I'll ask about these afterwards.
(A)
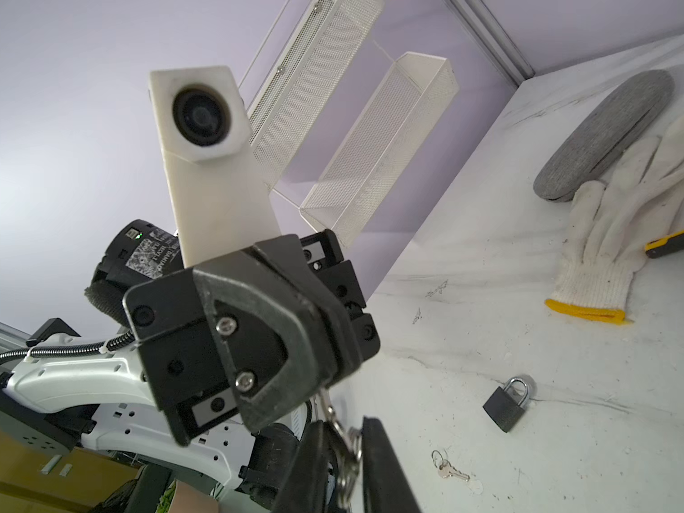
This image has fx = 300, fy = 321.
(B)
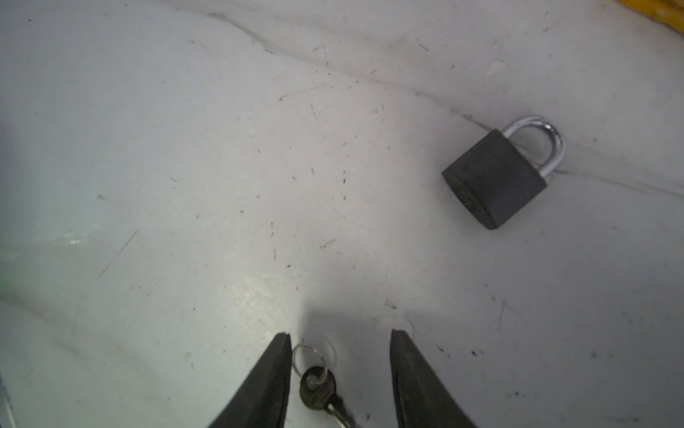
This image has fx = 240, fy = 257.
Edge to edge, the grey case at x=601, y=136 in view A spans 5.8 cm.
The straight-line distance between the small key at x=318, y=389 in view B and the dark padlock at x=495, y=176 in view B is 11.4 cm.
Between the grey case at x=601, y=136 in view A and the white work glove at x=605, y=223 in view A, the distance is 10.7 cm.
